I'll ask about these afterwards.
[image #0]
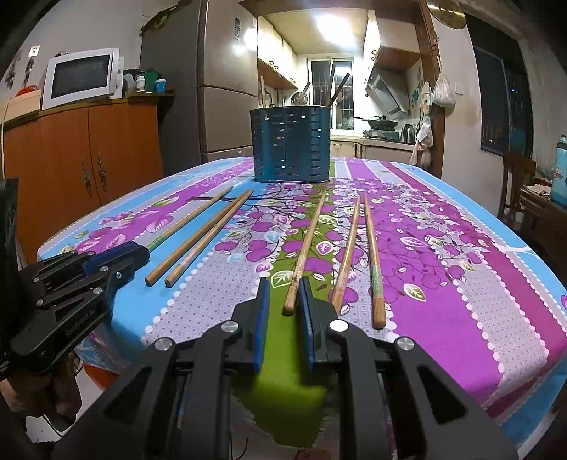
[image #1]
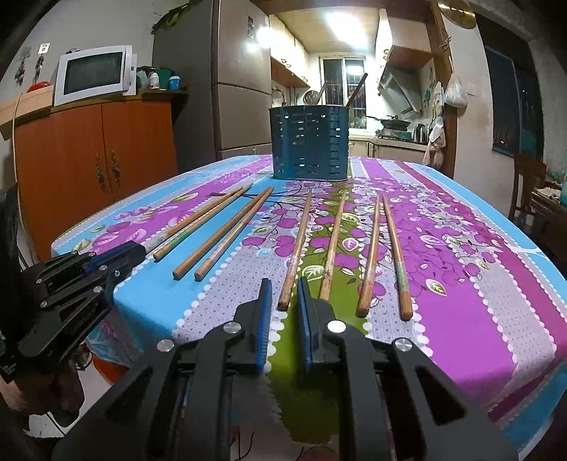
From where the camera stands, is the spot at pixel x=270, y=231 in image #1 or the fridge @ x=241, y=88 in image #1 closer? The spot at pixel x=270, y=231 in image #1 is closer.
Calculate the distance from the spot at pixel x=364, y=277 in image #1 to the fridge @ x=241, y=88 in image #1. Close to 119.7 centimetres.
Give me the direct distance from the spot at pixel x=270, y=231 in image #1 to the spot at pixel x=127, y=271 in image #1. Around 13.6 centimetres.
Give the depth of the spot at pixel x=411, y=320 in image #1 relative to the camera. Approximately 10.1 centimetres.
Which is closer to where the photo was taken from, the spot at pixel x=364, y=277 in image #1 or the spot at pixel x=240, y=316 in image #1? The spot at pixel x=240, y=316 in image #1 is closest.
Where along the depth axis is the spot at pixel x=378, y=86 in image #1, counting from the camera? The camera is 247.0 centimetres from the spot at pixel x=378, y=86 in image #1.
